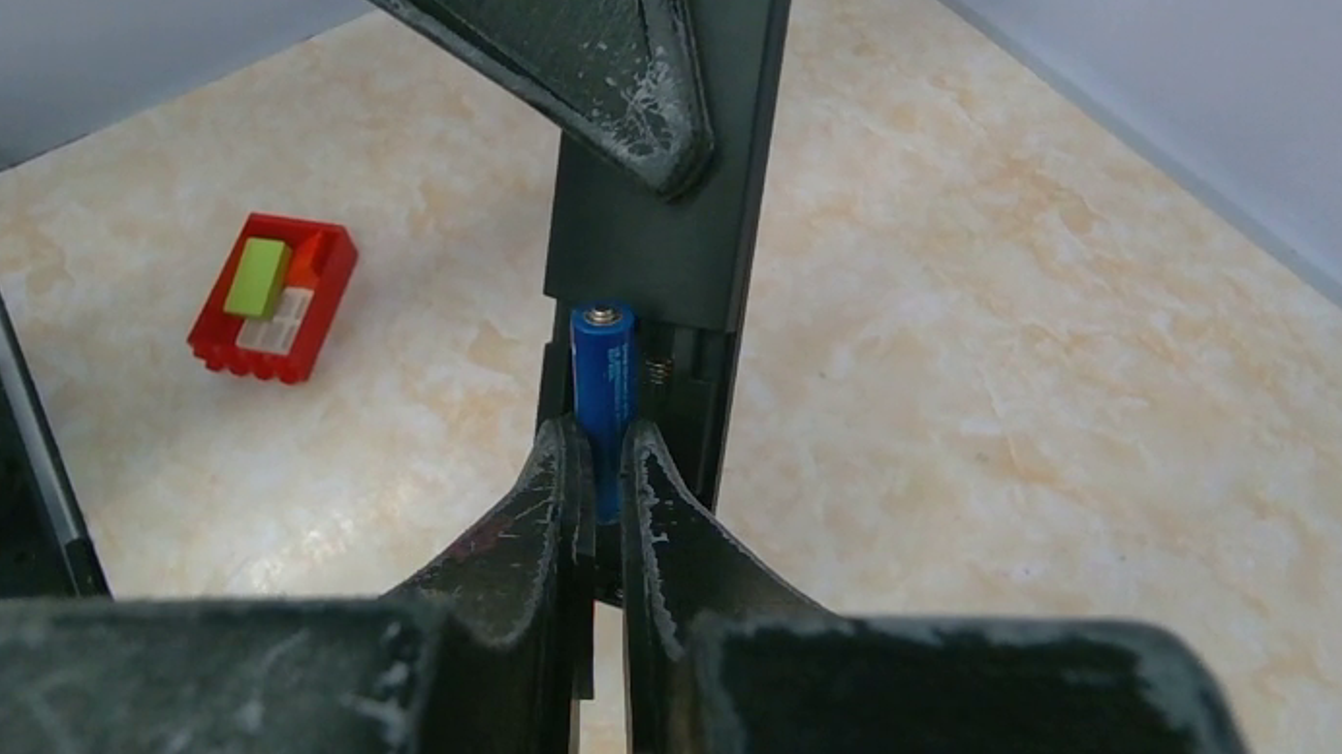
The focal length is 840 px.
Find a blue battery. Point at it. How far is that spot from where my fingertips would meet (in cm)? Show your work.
Where the fingertips would meet: pixel (608, 441), depth ~ 14.9 cm
Blue battery: pixel (604, 320), depth ~ 13.7 cm
Ahead = object depth - fingertip depth = 13.7 - 14.9 = -1.2 cm
Right of the fingertips ~ 0.0 cm
Down from the fingertips ~ -2.1 cm
Total distance = sqrt(ahead**2 + right**2 + down**2) = sqrt((-1.2)**2 + 0.0**2 + (-2.1)**2) = 2.4 cm
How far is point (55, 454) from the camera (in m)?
0.485
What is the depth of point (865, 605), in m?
0.440
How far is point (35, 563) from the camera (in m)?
0.443
